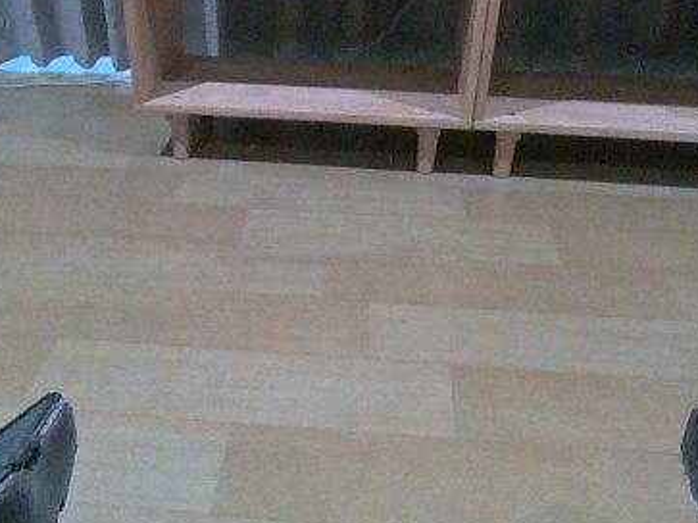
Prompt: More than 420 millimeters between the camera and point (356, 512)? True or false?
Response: True.

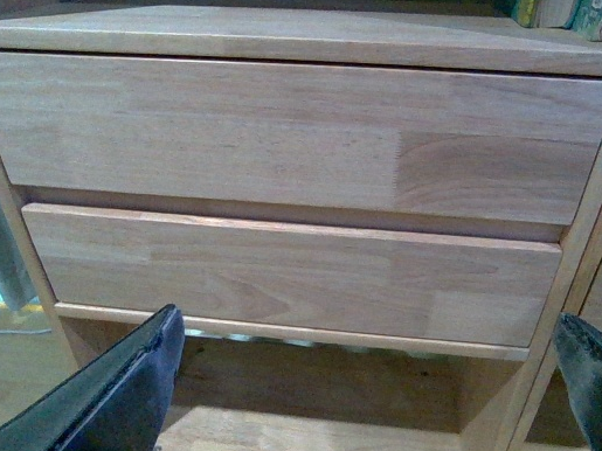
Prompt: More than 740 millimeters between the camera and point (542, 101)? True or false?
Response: False.

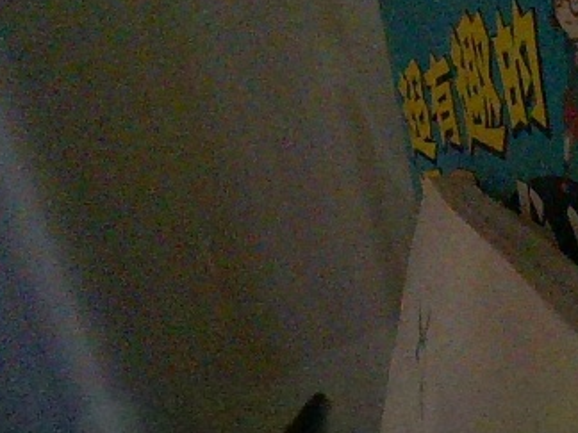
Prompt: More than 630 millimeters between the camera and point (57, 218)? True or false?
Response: False.

